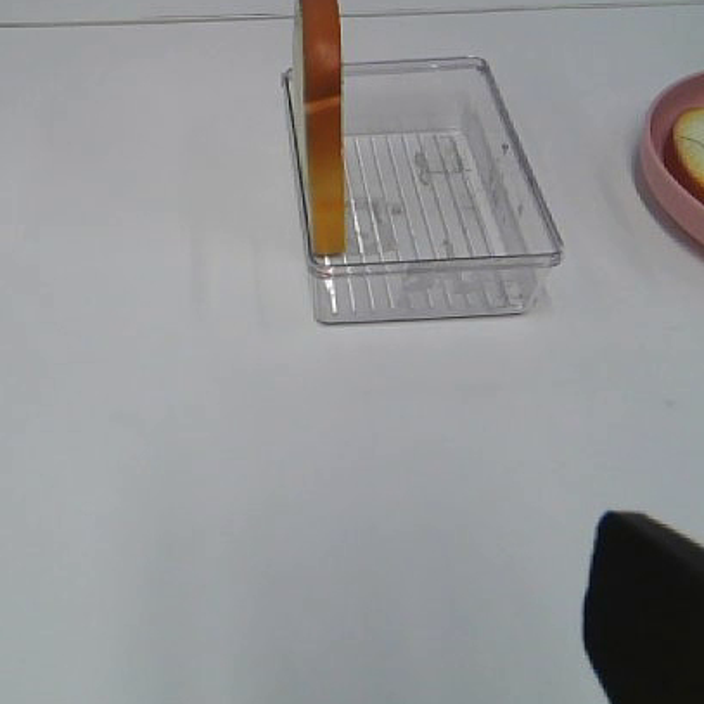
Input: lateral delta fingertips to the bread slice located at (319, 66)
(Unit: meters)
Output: Maybe 0.043 m right.
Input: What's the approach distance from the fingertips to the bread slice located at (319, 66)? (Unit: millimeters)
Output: The bread slice located at (319, 66) is 356 mm ahead.
